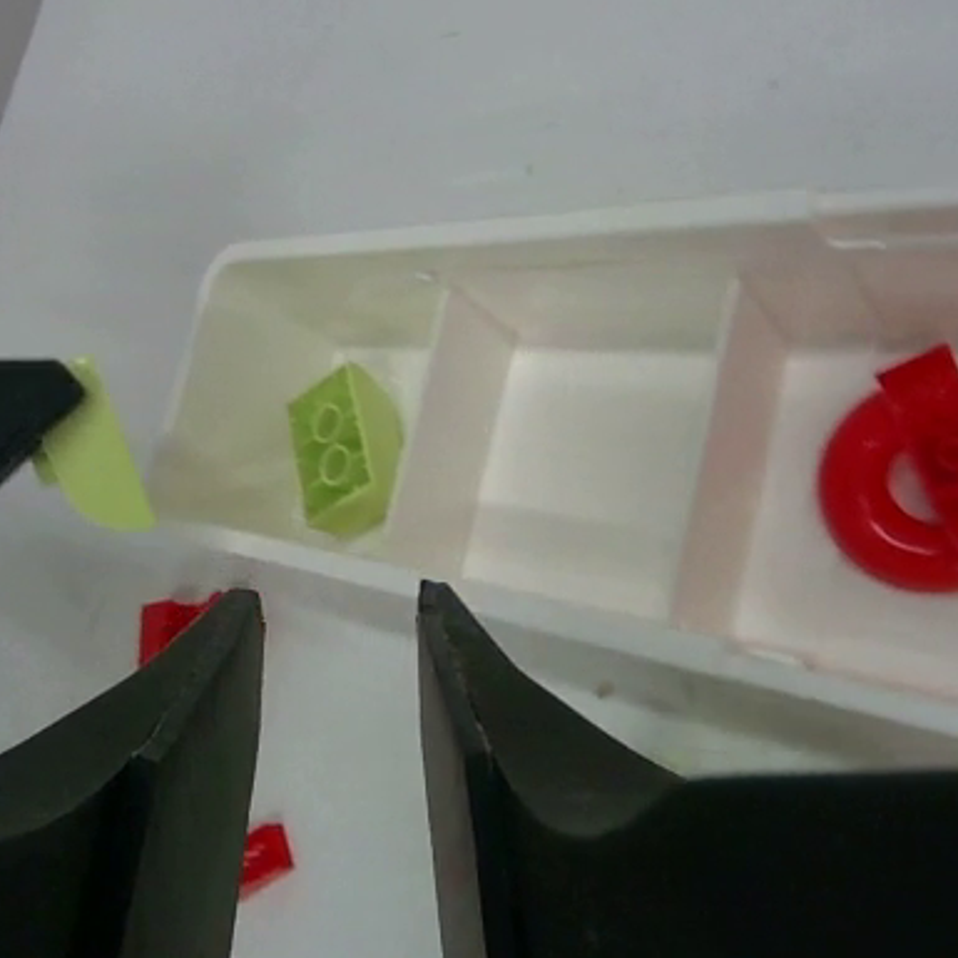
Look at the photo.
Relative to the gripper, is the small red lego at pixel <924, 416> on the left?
no
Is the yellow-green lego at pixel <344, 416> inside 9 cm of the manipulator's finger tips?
no
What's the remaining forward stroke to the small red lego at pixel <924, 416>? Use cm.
6.3 cm
